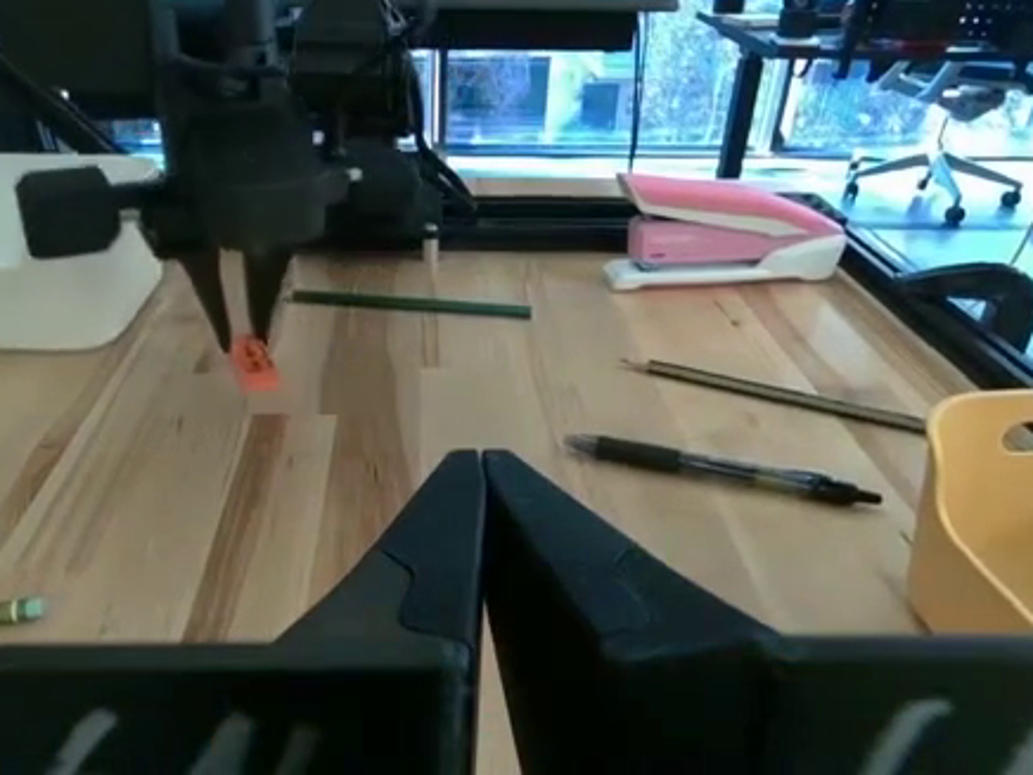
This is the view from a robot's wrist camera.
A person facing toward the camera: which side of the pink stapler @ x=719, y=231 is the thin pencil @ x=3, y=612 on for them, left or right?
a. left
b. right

b. right

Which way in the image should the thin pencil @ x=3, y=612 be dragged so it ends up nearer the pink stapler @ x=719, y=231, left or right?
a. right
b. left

a. right

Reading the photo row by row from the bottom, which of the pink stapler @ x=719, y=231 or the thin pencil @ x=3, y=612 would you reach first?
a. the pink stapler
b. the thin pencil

b. the thin pencil

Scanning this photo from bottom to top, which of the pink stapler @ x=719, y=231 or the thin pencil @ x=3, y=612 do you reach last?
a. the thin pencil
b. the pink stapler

b. the pink stapler

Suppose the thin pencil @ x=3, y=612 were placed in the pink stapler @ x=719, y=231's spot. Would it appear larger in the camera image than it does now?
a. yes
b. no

b. no

